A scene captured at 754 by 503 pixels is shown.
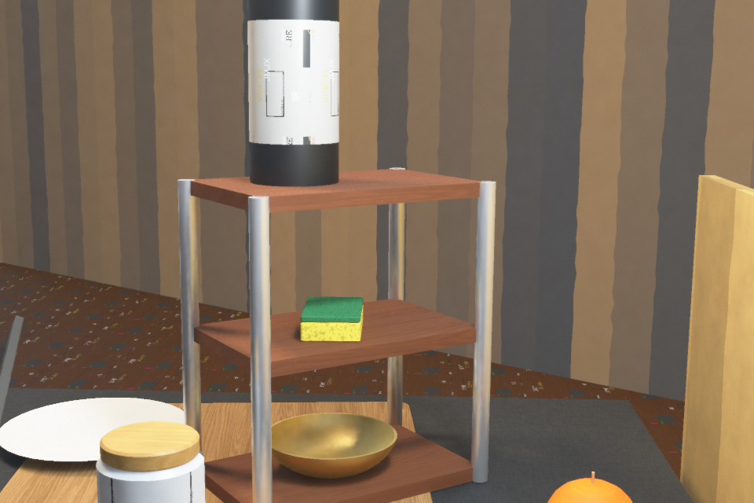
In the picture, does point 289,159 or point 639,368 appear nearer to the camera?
point 289,159

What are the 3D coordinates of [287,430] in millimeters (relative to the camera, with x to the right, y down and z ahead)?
(-97, 193, 1119)

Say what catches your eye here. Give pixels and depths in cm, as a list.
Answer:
- sponge [331, 319]: 99.6 cm
- jar [151, 464]: 79.0 cm

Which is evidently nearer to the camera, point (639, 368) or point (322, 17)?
point (322, 17)

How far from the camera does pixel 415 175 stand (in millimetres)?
1095

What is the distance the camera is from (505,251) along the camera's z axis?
3.71m

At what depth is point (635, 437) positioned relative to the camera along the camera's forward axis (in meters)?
1.23

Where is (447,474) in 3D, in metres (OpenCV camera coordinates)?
(0.073, 0.230, 1.067)

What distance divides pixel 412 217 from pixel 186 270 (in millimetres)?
2914

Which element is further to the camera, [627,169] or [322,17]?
[627,169]

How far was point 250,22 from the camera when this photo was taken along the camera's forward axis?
38.56 inches

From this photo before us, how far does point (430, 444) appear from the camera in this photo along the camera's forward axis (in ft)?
3.78

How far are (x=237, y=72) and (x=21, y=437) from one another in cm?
336.4

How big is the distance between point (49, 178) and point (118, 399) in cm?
426.2

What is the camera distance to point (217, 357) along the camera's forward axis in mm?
3833

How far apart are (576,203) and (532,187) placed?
0.17 m

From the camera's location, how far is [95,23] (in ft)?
16.12

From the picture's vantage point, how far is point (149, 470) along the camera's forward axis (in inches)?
31.11
